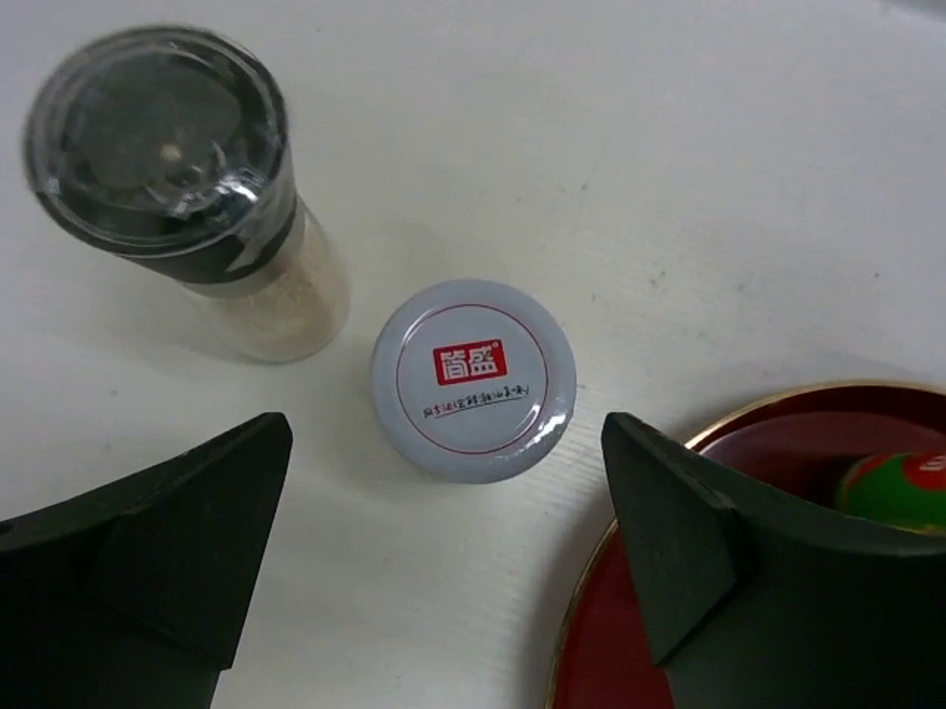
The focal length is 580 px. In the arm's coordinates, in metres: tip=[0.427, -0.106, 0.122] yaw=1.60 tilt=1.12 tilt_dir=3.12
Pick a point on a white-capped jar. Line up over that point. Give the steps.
White-capped jar: at (473, 381)
Where the gripper would land: (439, 433)
Offset right in the image ≈ 0.010 m
Offset up in the image ≈ 0.016 m
Image right, in the arm's axes = (cos(yaw), sin(yaw)) = (cos(1.60), sin(1.60)) = (-0.029, 1.000)
Image up, in the arm's axes = (-sin(yaw), cos(yaw)) = (-1.000, -0.029)
Move = offset right × image right + offset up × image up = 0.010 × (-0.029, 1.000) + 0.016 × (-1.000, -0.029) = (-0.016, 0.010) m
Target = tip + move = (0.427, -0.106) + (-0.016, 0.010) = (0.411, -0.096) m
Distance to move = √((-0.016)² + 0.010²) = 0.019 m
Lined up already (within 0.02 m)? 0.019 < 0.02, so yes
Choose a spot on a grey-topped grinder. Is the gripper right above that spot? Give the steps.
Grey-topped grinder: at (163, 148)
Where the gripper would land: (439, 433)
Offset right in the image ≈ -0.068 m
Offset up in the image ≈ 0.062 m
Image right, in the arm's axes = (cos(yaw), sin(yaw)) = (cos(1.60), sin(1.60)) = (-0.029, 1.000)
Image up, in the arm's axes = (-sin(yaw), cos(yaw)) = (-1.000, -0.029)
Move = offset right × image right + offset up × image up = -0.068 × (-0.029, 1.000) + 0.062 × (-1.000, -0.029) = (-0.060, -0.070) m
Target = tip + move = (0.427, -0.106) + (-0.060, -0.070) = (0.367, -0.176) m
Distance to move = √((-0.060)² + (-0.070)²) = 0.092 m
Lined up (within 0.02 m)? 0.092 ≥ 0.02, so no
